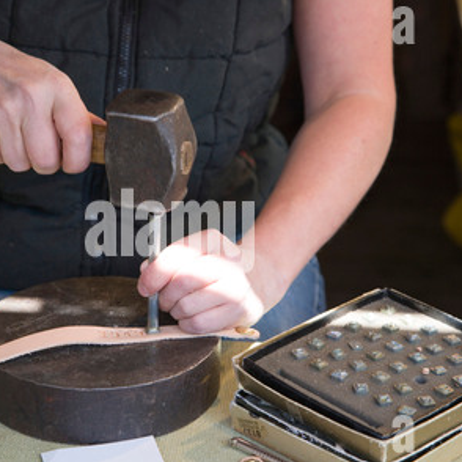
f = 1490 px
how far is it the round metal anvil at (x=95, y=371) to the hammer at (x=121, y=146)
Going straight from the round metal anvil at (x=95, y=371) to the hammer at (x=121, y=146) covers 17.3 cm.
